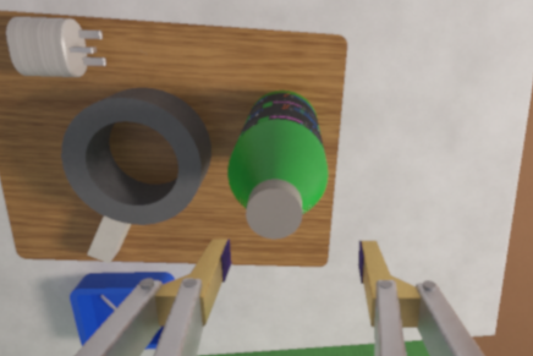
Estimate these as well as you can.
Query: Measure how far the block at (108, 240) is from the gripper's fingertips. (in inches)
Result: Around 11.5 inches to the block at (108, 240).
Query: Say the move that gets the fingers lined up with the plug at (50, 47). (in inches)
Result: Jog 7.8 inches to the left and 3.1 inches up.
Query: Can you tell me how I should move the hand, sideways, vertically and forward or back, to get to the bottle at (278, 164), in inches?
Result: 0.5 inches to the left, 0.7 inches up and 2.7 inches forward to reach the bottle at (278, 164).
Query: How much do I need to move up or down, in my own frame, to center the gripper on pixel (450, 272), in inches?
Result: 6.6 inches down in the tool frame.
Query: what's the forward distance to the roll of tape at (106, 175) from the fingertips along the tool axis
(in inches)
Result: 7.6 inches ahead.
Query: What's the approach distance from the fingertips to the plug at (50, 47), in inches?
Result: Roughly 7.0 inches ahead of the tips.
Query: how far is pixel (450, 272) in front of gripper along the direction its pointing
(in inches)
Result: Looks like 9.5 inches.
